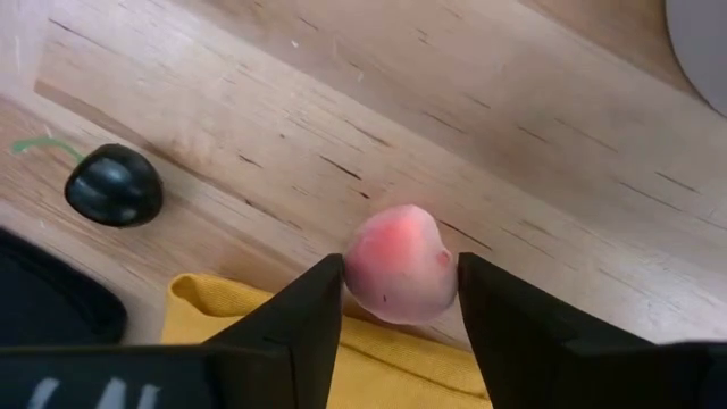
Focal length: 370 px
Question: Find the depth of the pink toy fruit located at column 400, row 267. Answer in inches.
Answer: 3.8 inches

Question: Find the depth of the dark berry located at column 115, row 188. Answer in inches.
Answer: 4.2 inches

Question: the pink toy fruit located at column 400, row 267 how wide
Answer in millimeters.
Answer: 29 millimeters

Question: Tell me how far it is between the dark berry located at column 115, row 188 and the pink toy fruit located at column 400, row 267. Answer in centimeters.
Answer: 8.6 centimeters

